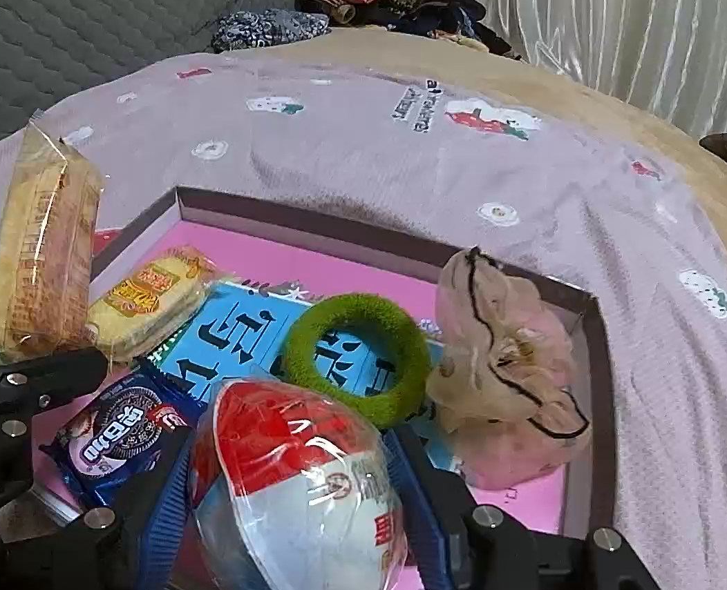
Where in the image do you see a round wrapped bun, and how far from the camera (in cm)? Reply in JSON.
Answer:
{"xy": [299, 525], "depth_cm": 7.5}

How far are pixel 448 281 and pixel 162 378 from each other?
13.7cm

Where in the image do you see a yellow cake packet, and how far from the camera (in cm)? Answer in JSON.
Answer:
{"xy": [151, 301], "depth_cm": 20.5}

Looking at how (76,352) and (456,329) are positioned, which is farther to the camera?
(456,329)

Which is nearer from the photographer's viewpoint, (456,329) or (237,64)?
(456,329)

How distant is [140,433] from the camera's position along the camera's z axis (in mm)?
149

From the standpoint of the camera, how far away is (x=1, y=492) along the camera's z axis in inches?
2.51

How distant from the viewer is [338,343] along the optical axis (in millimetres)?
230

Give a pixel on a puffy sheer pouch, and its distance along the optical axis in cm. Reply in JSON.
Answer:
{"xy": [506, 381], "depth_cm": 16.6}

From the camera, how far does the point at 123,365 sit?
18.8 centimetres

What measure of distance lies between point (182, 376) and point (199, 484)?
129 millimetres

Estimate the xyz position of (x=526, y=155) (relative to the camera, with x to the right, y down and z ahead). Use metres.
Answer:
(0.195, -0.163, 0.455)

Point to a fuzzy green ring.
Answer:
[355,353]

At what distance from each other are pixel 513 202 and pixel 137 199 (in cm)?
32.4

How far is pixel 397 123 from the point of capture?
0.473 meters

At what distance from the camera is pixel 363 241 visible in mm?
275

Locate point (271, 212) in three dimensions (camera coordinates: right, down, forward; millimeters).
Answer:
(-61, -56, 281)

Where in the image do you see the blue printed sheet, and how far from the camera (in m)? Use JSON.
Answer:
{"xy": [229, 340], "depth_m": 0.224}

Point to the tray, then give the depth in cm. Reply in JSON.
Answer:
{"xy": [585, 326], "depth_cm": 24.1}

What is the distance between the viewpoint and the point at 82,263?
140 mm

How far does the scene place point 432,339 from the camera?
239mm

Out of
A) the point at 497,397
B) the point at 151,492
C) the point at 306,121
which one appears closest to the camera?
the point at 151,492

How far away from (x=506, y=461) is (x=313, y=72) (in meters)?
0.644
